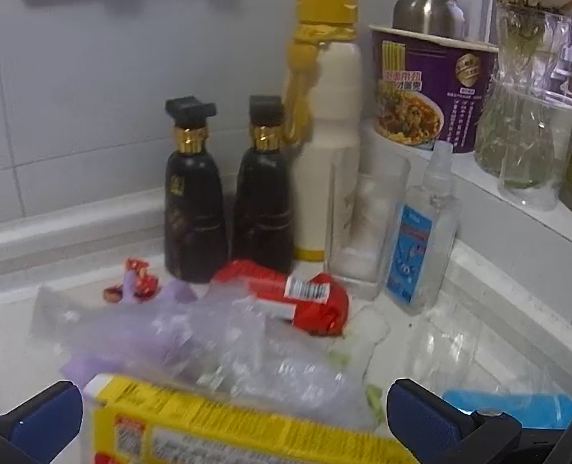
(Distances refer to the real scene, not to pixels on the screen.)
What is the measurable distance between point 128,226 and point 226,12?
0.214 metres

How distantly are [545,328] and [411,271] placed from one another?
0.402ft

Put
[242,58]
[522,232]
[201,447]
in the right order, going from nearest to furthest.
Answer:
[201,447], [522,232], [242,58]

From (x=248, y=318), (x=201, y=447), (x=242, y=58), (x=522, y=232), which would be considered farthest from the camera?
(x=242, y=58)

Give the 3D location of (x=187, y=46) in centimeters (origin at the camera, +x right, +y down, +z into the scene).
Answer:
(-8.2, -16.2, 38.3)

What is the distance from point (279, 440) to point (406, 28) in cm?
39.1

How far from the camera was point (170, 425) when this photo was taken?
19.3 centimetres

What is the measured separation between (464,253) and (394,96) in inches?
6.19

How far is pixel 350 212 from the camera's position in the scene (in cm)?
44.3

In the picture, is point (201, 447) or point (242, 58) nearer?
point (201, 447)

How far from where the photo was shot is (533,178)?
0.341 meters

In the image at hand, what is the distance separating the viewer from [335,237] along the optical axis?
1.434 feet

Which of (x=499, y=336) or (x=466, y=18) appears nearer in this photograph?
(x=499, y=336)

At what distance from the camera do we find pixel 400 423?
0.382 feet

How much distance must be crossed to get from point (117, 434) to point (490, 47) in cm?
41.0

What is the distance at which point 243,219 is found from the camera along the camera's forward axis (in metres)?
0.409

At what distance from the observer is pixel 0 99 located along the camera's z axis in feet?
1.041

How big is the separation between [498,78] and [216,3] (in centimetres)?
25.2

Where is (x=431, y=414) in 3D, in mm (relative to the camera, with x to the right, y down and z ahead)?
(36, 43, 104)

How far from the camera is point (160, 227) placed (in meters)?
0.435

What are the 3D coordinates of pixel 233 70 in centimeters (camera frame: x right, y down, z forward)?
(-4.5, -14.8, 41.5)

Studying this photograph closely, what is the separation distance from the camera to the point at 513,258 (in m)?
0.340
